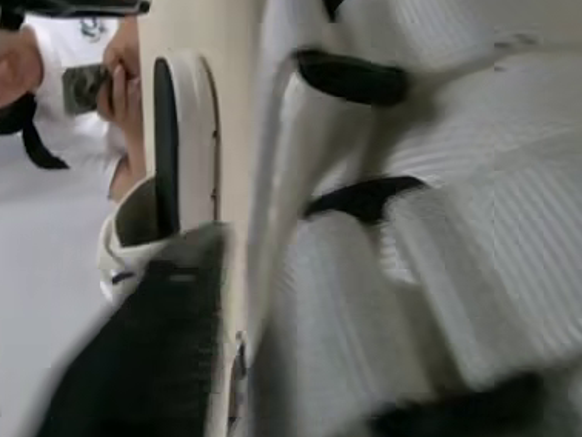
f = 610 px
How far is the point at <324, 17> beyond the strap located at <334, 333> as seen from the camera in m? 0.030 meters
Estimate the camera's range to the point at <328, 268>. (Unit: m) 0.072 meters
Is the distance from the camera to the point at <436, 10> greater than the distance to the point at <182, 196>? no
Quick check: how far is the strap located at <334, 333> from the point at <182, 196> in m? 0.316 meters
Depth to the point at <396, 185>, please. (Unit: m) 0.081 meters
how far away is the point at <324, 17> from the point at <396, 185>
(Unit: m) 0.034 meters
